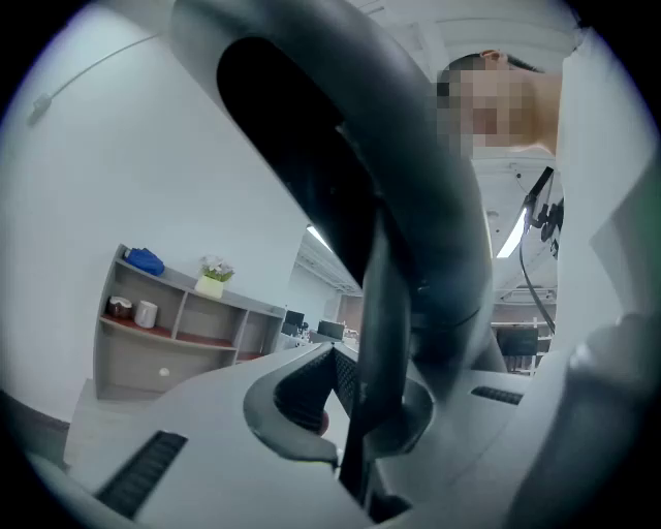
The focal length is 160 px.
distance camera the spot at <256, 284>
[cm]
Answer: The camera is 92 centimeters from the spot at <256, 284>.
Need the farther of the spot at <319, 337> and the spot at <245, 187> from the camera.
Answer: The farther one is the spot at <319, 337>.
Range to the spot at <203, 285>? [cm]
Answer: Maybe 58 centimeters.
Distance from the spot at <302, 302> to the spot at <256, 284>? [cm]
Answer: About 380 centimeters.
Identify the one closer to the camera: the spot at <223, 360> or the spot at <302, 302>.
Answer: The spot at <223, 360> is closer to the camera.
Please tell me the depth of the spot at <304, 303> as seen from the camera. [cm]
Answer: Depth: 465 centimeters.
